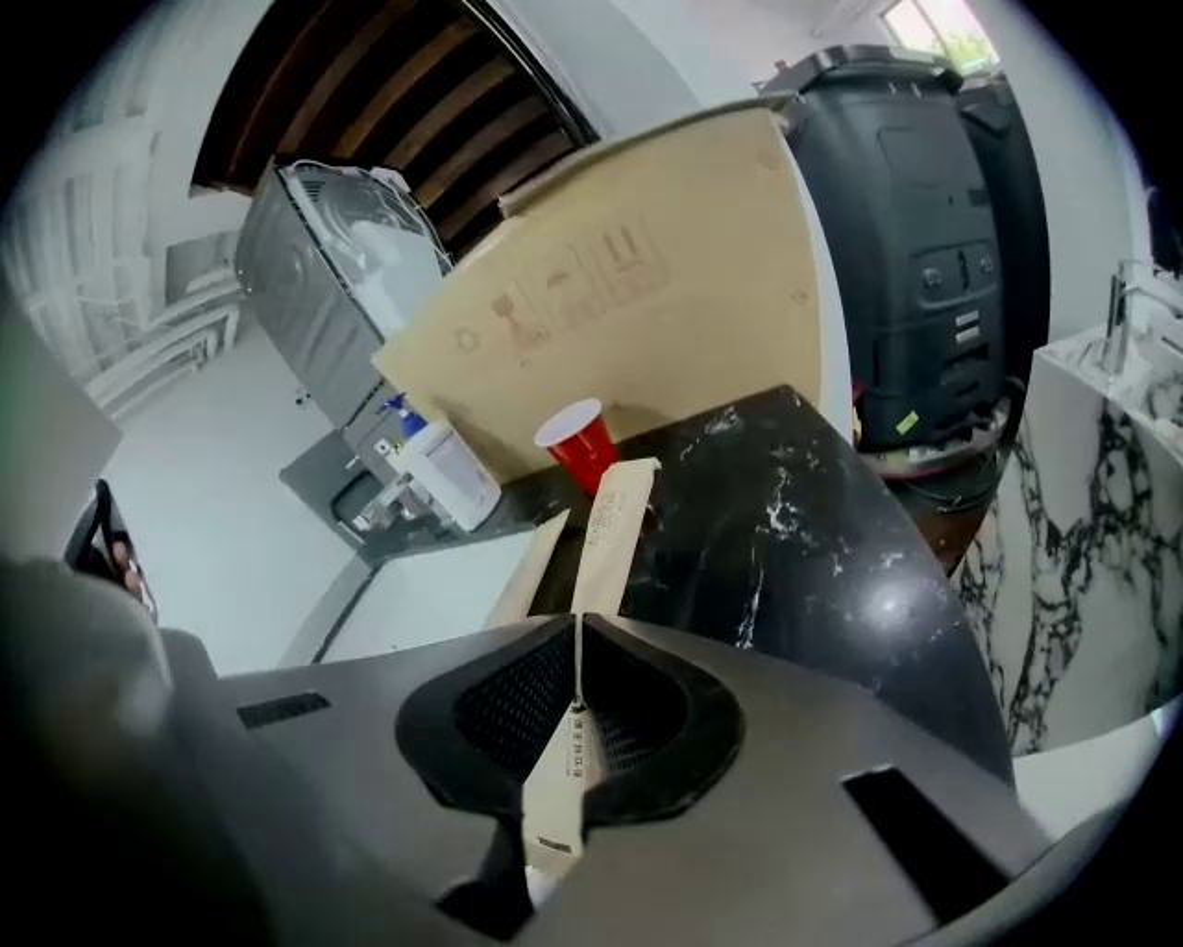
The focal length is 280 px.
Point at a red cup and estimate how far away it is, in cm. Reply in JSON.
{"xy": [577, 446], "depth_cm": 25.0}
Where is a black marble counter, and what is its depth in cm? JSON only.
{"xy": [814, 539], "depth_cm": 13.6}
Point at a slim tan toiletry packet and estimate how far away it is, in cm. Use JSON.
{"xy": [609, 528], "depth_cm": 13.4}
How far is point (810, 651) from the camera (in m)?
0.098
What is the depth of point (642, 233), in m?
0.184
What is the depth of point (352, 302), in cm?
51.8
